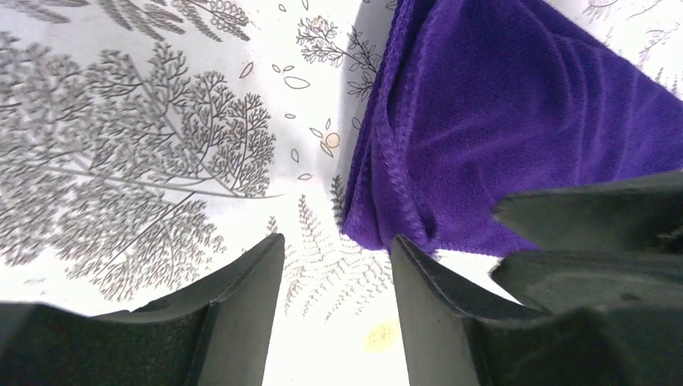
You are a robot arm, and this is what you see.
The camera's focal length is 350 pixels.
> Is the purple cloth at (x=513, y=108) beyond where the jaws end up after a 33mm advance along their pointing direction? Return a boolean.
true
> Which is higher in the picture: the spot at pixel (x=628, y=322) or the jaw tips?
the jaw tips
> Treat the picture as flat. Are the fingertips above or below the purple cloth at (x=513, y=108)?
below
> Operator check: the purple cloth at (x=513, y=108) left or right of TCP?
right
